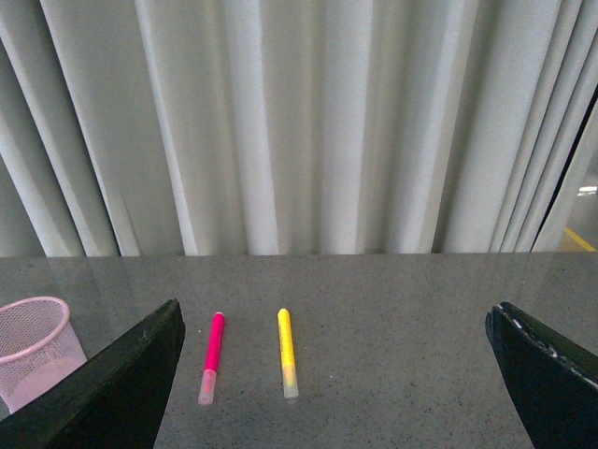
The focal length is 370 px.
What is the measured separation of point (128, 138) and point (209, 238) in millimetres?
216

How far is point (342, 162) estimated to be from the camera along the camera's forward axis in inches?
23.58

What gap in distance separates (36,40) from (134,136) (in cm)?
16.7

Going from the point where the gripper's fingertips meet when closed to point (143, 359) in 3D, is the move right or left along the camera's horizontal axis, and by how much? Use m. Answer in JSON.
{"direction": "left", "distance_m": 0.041}

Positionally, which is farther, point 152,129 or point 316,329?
point 152,129

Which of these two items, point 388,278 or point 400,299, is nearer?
point 400,299

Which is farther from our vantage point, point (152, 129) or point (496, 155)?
point (152, 129)

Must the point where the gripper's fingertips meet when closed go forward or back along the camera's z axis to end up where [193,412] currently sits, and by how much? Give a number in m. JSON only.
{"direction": "forward", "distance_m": 0.297}

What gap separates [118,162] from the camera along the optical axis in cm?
58.7

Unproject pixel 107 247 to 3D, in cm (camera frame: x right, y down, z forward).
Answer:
(-34.9, 3.3, 67.5)

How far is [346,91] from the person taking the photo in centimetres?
53.9

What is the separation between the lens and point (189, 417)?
1.282 feet

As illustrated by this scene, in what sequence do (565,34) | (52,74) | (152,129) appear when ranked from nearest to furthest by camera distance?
(565,34)
(52,74)
(152,129)

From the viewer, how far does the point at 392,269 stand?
628 mm

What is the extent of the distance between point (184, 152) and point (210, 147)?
0.177ft

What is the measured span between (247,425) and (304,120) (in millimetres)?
441

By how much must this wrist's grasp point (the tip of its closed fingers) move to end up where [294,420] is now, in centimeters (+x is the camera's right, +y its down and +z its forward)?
(-1.3, 17.7, 28.6)

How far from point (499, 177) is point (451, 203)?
0.324ft

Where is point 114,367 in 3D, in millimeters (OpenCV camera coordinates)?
(-36, 27, 72)

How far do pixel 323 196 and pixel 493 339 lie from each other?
0.571 meters

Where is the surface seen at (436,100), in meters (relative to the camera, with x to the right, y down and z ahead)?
(0.194, -0.182, 0.523)

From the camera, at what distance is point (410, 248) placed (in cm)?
67.3

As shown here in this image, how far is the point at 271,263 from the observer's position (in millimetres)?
654

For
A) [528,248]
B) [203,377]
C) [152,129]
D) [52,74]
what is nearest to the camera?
[203,377]

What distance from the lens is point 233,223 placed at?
2.334ft

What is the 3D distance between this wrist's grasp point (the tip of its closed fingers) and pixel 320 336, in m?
0.410

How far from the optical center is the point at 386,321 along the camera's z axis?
1.692ft
